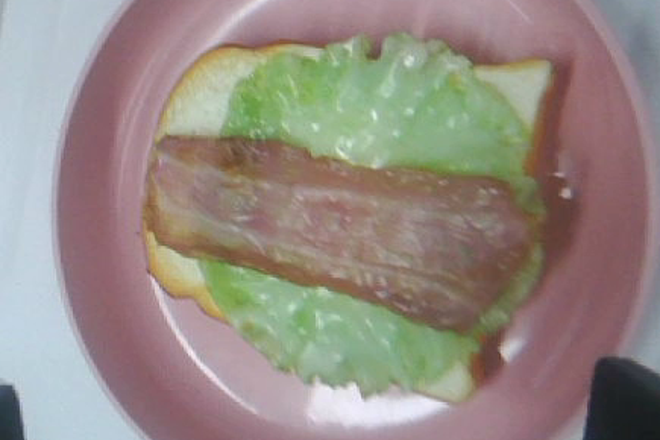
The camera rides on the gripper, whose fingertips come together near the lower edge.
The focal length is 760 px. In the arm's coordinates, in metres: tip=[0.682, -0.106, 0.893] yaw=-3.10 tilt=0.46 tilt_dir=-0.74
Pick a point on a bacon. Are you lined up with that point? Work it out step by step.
Bacon: pixel (424, 245)
Spot straight below the gripper: (409, 316)
Offset right in the image ~ 0.004 m
Offset up in the image ~ 0.023 m
Image right, in the arm's axes = (cos(yaw), sin(yaw)) = (cos(-3.10), sin(-3.10)) = (-0.999, -0.042)
Image up, in the arm's axes = (-sin(yaw), cos(yaw)) = (0.042, -0.999)
Move = offset right * image right + offset up * image up = 0.004 * (-0.999, -0.042) + 0.023 * (0.042, -0.999) = (-0.003, -0.023) m
New position = tip + move = (0.682, -0.106) + (-0.003, -0.023) = (0.679, -0.129) m
Length of the move = sqrt((-0.003)**2 + (-0.023)**2) = 0.023 m
Lined up (within 0.02 m)? 0.023 >= 0.02, so no
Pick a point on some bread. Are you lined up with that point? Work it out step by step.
Bread: pixel (194, 111)
Spot straight below the gripper: (409, 316)
Offset right in the image ~ -0.077 m
Offset up in the image ~ 0.065 m
Image right, in the arm's axes = (cos(yaw), sin(yaw)) = (cos(-3.10), sin(-3.10)) = (-0.999, -0.042)
Image up, in the arm's axes = (-sin(yaw), cos(yaw)) = (0.042, -0.999)
Move = offset right * image right + offset up * image up = -0.077 * (-0.999, -0.042) + 0.065 * (0.042, -0.999) = (0.080, -0.062) m
New position = tip + move = (0.682, -0.106) + (0.080, -0.062) = (0.762, -0.168) m
Length of the move = sqrt(0.080**2 + (-0.062)**2) = 0.101 m
Lined up (within 0.02 m)? 0.101 >= 0.02, so no
